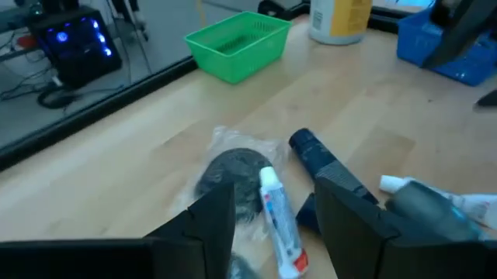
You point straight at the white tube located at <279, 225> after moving 1.2 centimetres right and 7.6 centimetres down.
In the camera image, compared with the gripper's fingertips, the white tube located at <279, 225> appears lower.
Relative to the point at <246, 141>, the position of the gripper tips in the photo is lower.
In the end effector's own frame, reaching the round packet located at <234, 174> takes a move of 2.8 centimetres left, 6.4 centimetres down and 13.5 centimetres forward.
